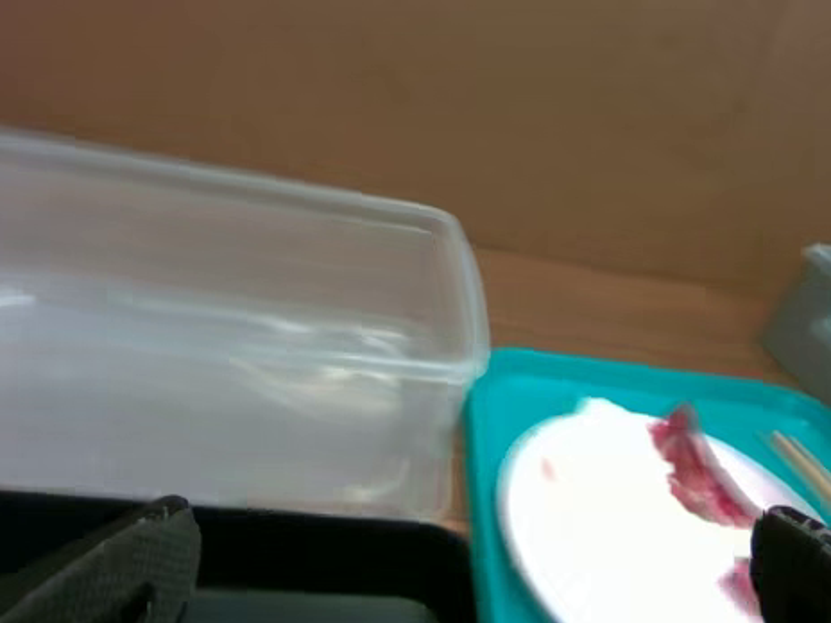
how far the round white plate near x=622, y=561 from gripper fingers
23.1 centimetres
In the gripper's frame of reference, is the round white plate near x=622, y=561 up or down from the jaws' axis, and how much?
down: 16.7 centimetres
